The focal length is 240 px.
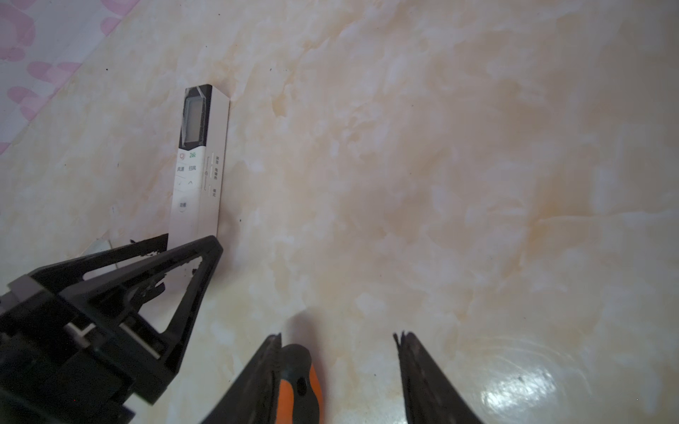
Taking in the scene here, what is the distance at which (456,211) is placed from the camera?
0.501 ft

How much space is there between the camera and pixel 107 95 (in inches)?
11.48

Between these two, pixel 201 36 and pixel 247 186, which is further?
pixel 201 36

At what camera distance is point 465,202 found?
15.2 cm

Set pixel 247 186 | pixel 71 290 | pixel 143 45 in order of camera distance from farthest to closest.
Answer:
pixel 143 45 > pixel 247 186 > pixel 71 290

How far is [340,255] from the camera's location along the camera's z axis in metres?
0.174

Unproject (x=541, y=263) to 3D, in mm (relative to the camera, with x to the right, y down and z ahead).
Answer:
(117, 27, 136)

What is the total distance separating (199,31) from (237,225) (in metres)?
0.204

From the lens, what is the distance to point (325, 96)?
7.60 inches

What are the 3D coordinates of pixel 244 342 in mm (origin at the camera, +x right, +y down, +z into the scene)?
(-75, 98, 192)

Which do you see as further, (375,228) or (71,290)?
(375,228)

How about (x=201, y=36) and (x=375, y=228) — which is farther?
(x=201, y=36)

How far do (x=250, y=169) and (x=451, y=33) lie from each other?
182 millimetres

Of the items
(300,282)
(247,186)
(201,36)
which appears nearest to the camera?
(300,282)

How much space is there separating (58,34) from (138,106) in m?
0.188

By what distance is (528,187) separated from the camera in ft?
0.465

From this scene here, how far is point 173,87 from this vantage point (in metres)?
0.254

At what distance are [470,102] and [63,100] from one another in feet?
1.631

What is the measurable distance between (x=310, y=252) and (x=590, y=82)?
0.655 feet

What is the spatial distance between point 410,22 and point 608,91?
0.128 meters

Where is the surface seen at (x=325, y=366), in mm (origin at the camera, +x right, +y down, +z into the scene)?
(-8, 102, 169)

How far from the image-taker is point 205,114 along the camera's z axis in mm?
200

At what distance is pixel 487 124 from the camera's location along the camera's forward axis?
153 mm
